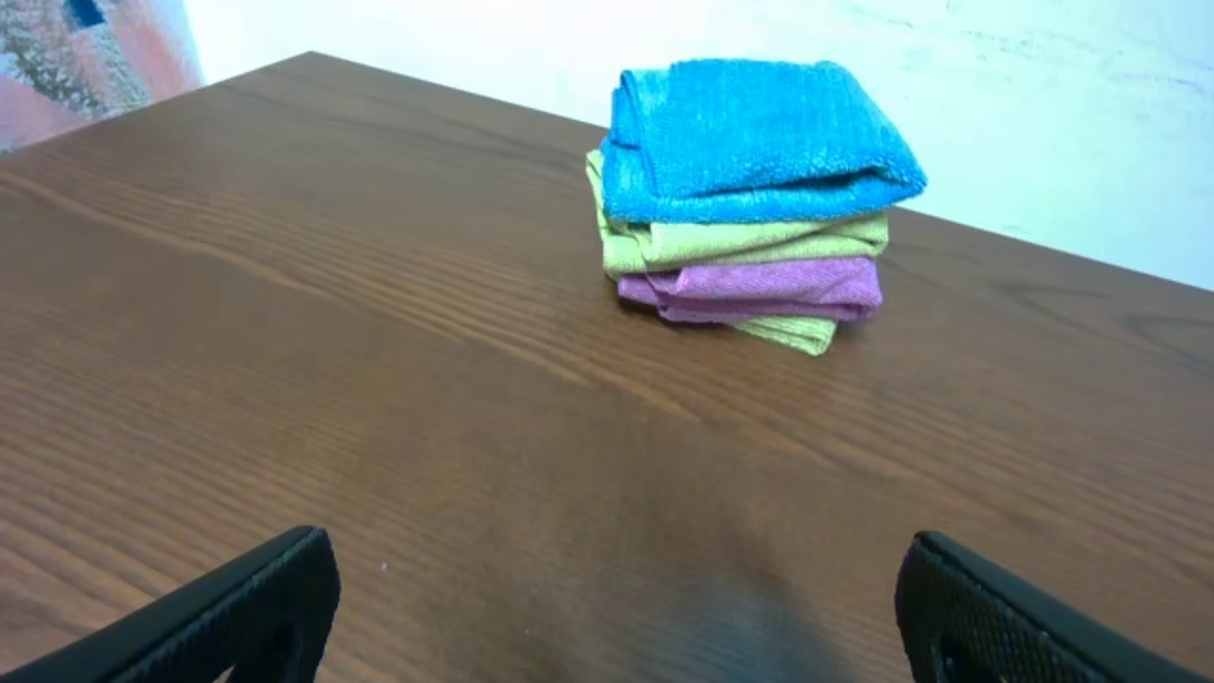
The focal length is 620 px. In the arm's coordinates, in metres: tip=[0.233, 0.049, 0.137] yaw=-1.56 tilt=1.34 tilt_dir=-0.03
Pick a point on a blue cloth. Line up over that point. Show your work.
Blue cloth: pixel (748, 141)
Spot straight below the gripper: below the picture
Offset right in the picture ≈ 0.077 m
Offset up in the picture ≈ 0.265 m
Picture right, in the arm's axes = (cos(yaw), sin(yaw)) = (cos(-1.56), sin(-1.56)) = (0.011, -1.000)
Picture up, in the arm's axes = (-sin(yaw), cos(yaw)) = (1.000, 0.011)
Move = offset right × picture right + offset up × picture up = 0.077 × (0.011, -1.000) + 0.265 × (1.000, 0.011) = (0.266, -0.074) m
Target = tip + move = (0.233, 0.049) + (0.266, -0.074) = (0.499, -0.025) m
Distance to move = √(0.266² + (-0.074)²) = 0.276 m
Already lined up (within 0.02 m)? 0.276 ≥ 0.02, so no
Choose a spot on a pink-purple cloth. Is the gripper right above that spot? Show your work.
Pink-purple cloth: pixel (824, 287)
Spot straight below the gripper: below the picture
Offset right in the picture ≈ 0.135 m
Offset up in the picture ≈ 0.235 m
Picture right, in the arm's axes = (cos(yaw), sin(yaw)) = (cos(-1.56), sin(-1.56)) = (0.011, -1.000)
Picture up, in the arm's axes = (-sin(yaw), cos(yaw)) = (1.000, 0.011)
Move = offset right × picture right + offset up × picture up = 0.135 × (0.011, -1.000) + 0.235 × (1.000, 0.011) = (0.236, -0.132) m
Target = tip + move = (0.233, 0.049) + (0.236, -0.132) = (0.469, -0.083) m
Distance to move = √(0.236² + (-0.132)²) = 0.270 m
Lined up (within 0.02 m)? 0.270 ≥ 0.02, so no
